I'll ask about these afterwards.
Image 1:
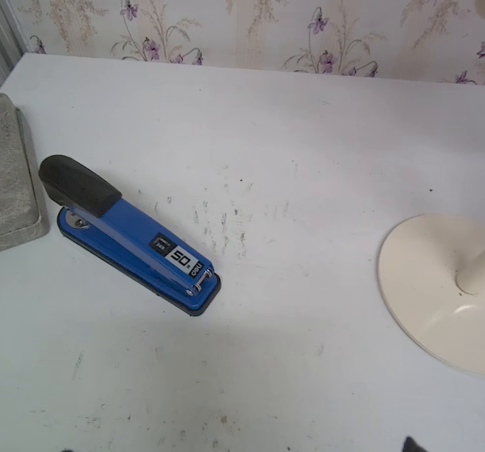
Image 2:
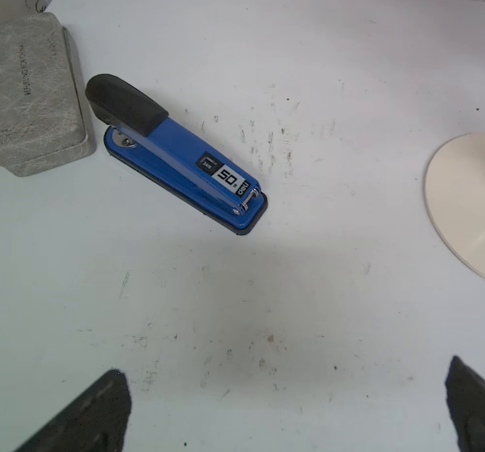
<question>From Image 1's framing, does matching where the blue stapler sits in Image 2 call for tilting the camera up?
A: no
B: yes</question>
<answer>A</answer>
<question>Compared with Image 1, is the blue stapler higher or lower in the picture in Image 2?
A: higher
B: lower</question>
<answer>A</answer>
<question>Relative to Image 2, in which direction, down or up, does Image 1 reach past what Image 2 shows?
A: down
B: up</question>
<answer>B</answer>
